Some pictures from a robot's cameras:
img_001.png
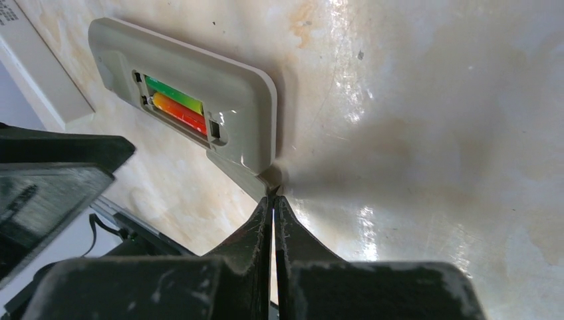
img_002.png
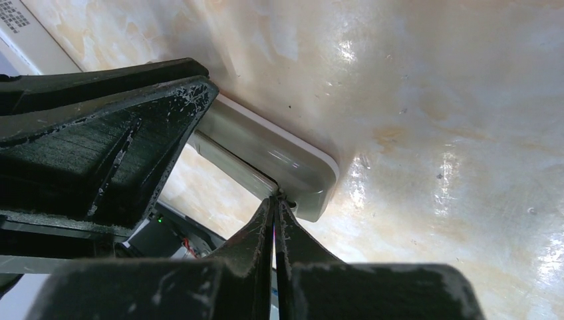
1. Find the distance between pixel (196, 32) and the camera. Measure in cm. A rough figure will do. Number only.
14
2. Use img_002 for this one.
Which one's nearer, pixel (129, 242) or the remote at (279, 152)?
remote at (279, 152)
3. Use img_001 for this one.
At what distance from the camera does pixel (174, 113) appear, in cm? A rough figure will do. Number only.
14
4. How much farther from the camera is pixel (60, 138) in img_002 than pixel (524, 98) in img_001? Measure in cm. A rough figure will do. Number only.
4
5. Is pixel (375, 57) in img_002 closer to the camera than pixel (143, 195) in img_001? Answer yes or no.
Yes.
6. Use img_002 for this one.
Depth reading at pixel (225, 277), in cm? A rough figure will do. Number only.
3
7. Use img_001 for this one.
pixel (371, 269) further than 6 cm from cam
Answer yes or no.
No.
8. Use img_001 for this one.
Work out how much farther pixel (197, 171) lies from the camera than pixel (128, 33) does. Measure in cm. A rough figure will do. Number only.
6
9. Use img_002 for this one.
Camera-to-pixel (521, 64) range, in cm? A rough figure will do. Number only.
7
